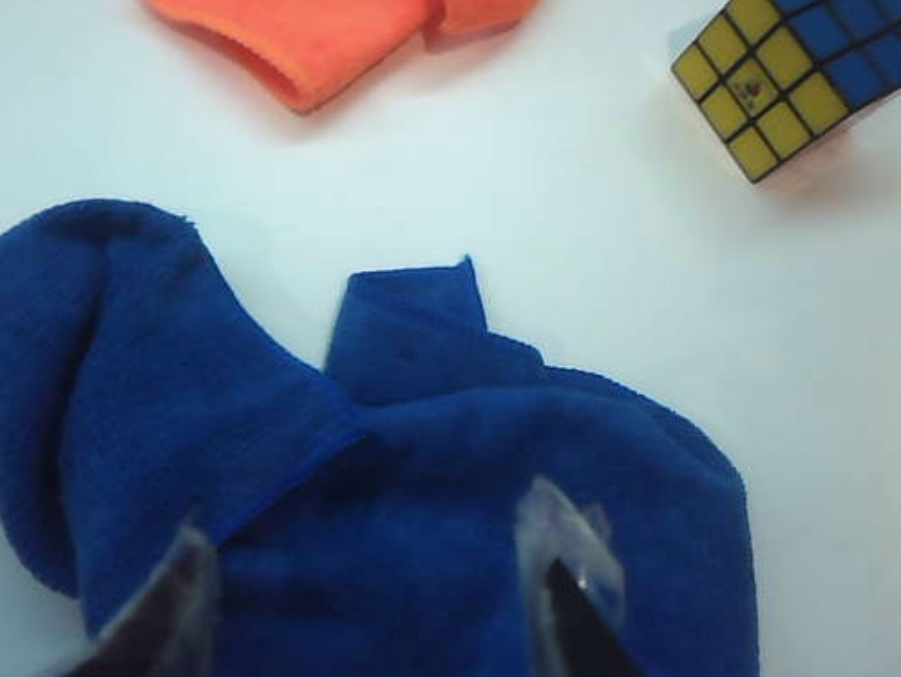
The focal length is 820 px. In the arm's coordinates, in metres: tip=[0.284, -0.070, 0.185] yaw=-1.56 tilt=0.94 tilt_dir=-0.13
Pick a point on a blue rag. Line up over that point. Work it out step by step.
Blue rag: pixel (380, 486)
Where the gripper would land: (312, 602)
Offset right in the picture ≈ 0.016 m
Offset up in the picture ≈ 0.029 m
Picture right, in the arm's axes = (cos(yaw), sin(yaw)) = (cos(-1.56), sin(-1.56)) = (0.011, -1.000)
Picture up, in the arm's axes = (-sin(yaw), cos(yaw)) = (1.000, 0.011)
Move = offset right × picture right + offset up × picture up = 0.016 × (0.011, -1.000) + 0.029 × (1.000, 0.011) = (0.029, -0.016) m
Goal = tip + move = (0.284, -0.070) + (0.029, -0.016) = (0.313, -0.086) m
Distance to move = √(0.029² + (-0.016)²) = 0.033 m
Lined up before the move (within 0.02 m)? 0.033 ≥ 0.02, so no
